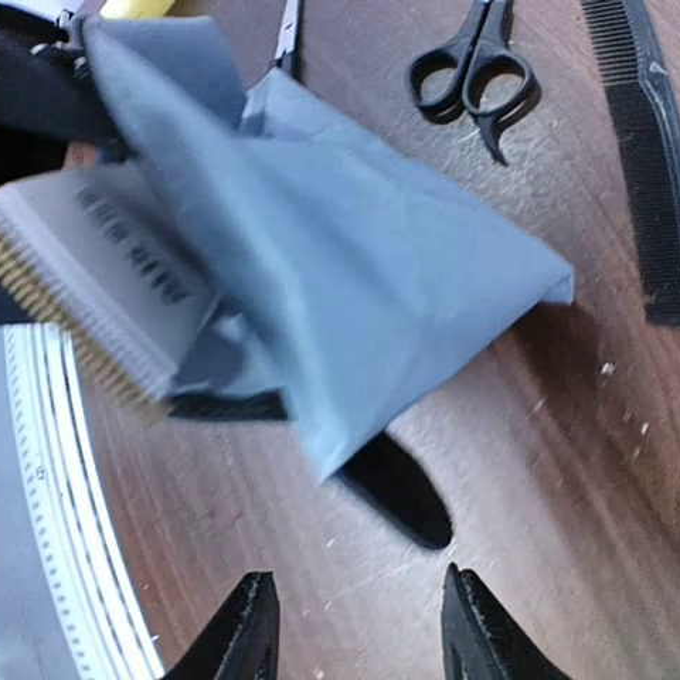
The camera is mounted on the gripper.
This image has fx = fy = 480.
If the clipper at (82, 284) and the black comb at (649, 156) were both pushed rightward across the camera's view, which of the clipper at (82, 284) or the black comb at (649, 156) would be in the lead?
The black comb
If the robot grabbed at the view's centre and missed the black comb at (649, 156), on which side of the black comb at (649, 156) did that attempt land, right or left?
Left
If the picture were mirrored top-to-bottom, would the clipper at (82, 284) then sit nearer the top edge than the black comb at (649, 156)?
Yes
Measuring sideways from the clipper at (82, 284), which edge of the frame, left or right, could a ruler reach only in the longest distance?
Right
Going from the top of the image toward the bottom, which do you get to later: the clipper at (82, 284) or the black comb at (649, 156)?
The clipper
